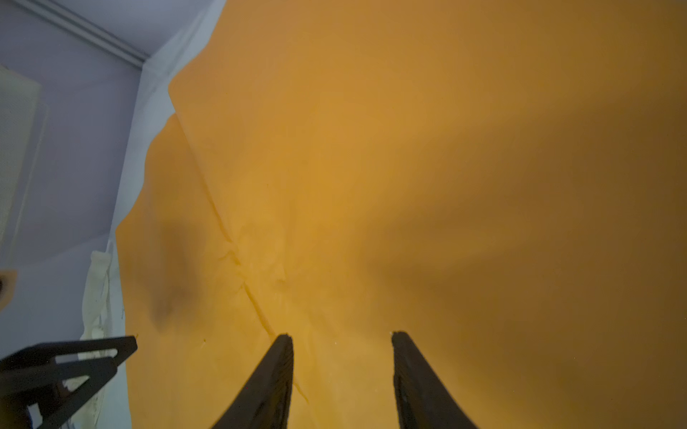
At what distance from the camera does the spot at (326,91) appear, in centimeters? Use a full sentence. The spot at (326,91) has a depth from the camera of 19.5 cm.
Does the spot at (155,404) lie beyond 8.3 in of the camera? yep
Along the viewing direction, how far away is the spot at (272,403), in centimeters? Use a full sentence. Along the camera's viewing axis, the spot at (272,403) is 6.9 cm out.
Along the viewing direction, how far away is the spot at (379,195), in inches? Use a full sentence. From the lens, the spot at (379,195) is about 6.1 in away.
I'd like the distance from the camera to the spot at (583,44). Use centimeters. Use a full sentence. The spot at (583,44) appears at a camera distance of 11.1 cm.
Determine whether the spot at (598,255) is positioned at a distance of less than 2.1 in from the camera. nope
